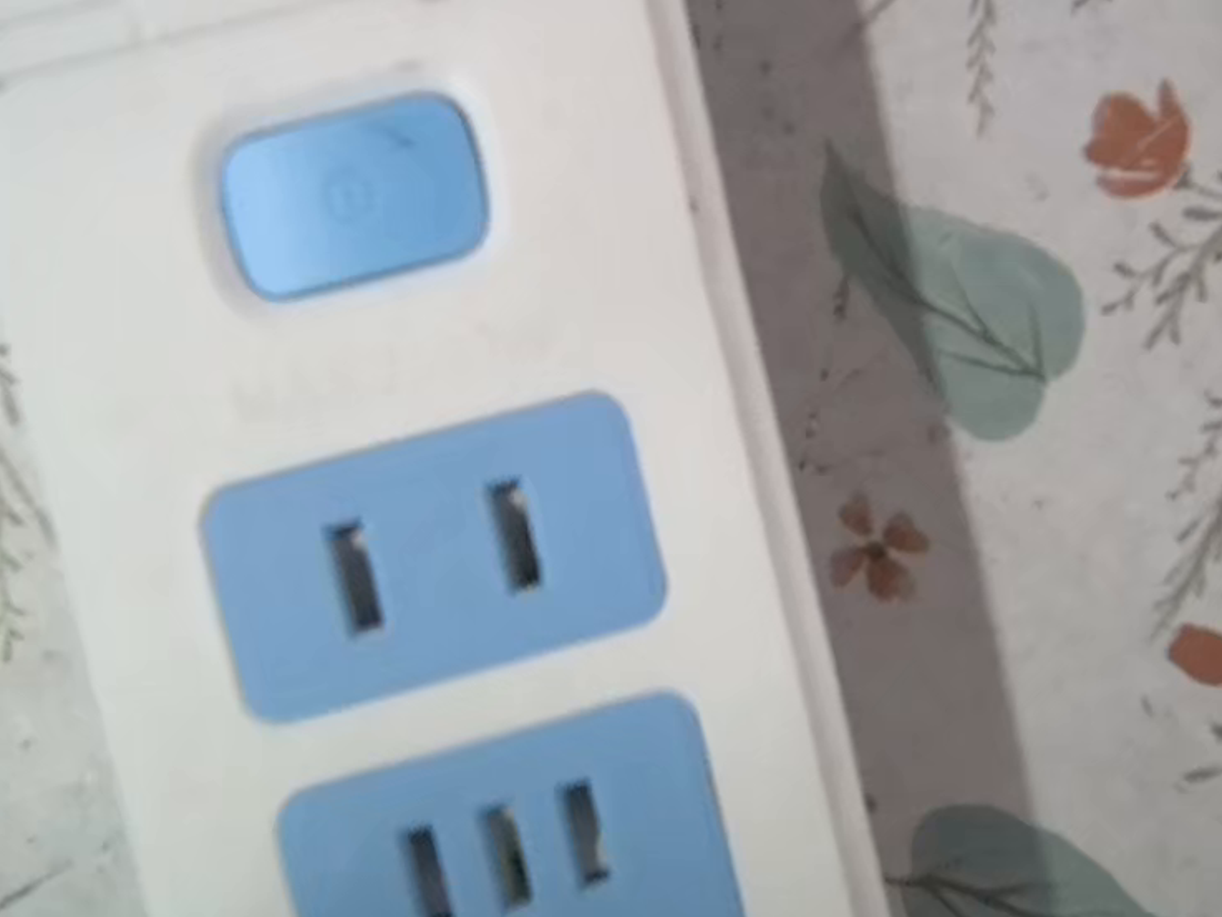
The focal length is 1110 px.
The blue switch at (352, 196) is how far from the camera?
Measured from the camera, the blue switch at (352, 196) is 85 millimetres away.
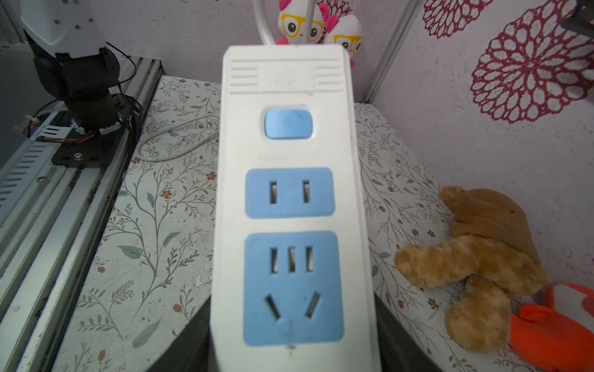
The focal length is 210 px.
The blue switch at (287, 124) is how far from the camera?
Measured from the camera, the blue switch at (287, 124) is 86 millimetres away.
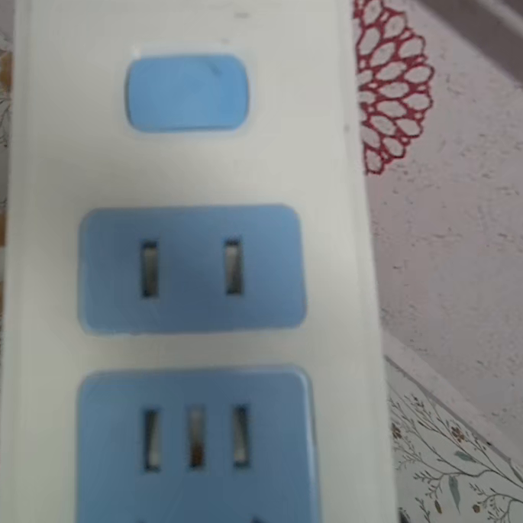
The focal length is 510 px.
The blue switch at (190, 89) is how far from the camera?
Measured from the camera, the blue switch at (190, 89) is 87 millimetres away.
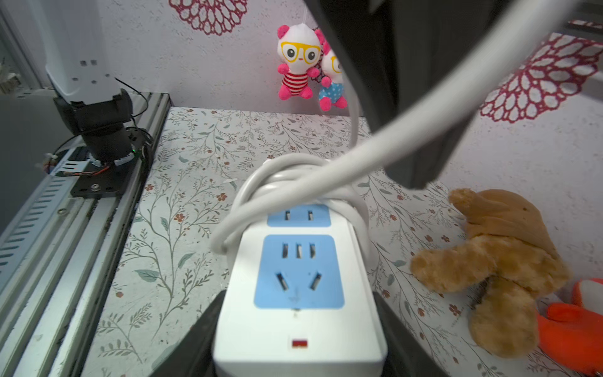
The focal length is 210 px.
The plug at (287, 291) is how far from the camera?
Measured from the camera, the plug at (287, 291) is 76 millimetres away.
